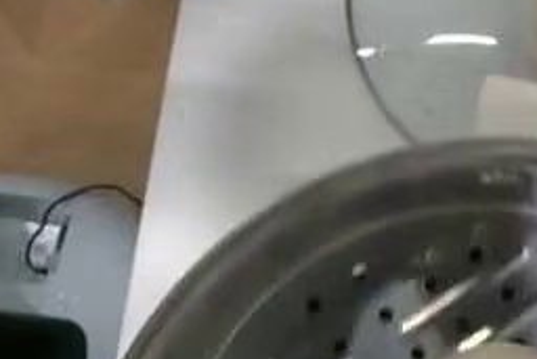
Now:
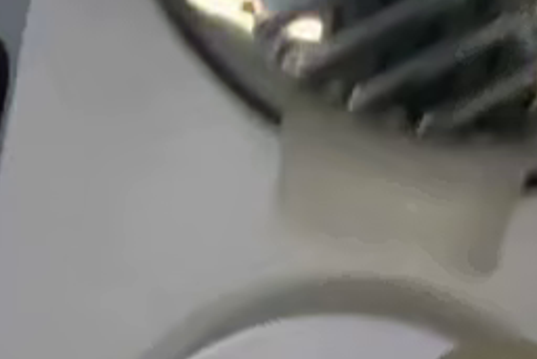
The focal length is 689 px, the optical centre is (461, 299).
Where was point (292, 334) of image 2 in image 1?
out of view
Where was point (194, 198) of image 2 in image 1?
out of view
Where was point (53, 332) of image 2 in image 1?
out of view
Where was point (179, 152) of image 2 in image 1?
out of view
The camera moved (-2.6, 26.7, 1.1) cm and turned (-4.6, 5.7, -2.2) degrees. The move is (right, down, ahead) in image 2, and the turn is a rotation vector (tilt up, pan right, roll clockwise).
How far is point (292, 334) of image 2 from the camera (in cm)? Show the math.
Match in image 1: out of view, so can't triangulate
Depth ~ 39.4 cm
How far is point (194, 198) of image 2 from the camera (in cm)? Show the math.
Match in image 1: out of view, so can't triangulate
Depth ~ 41.3 cm
